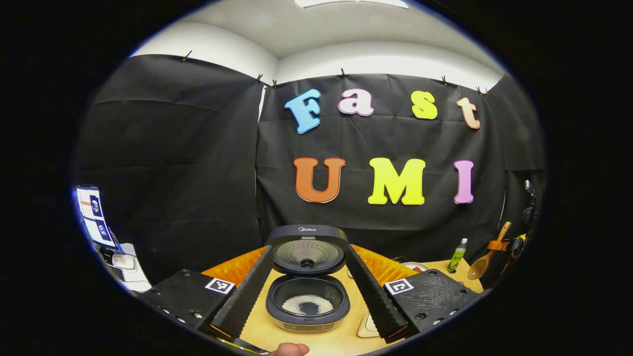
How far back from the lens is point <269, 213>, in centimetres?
roughly 102 centimetres

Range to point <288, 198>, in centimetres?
roughly 98 centimetres

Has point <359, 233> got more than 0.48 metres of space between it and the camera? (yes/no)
yes

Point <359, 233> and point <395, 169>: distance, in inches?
roughly 18 inches

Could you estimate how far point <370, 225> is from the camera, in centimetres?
roughly 84 centimetres

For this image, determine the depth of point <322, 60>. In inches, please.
roughly 45 inches

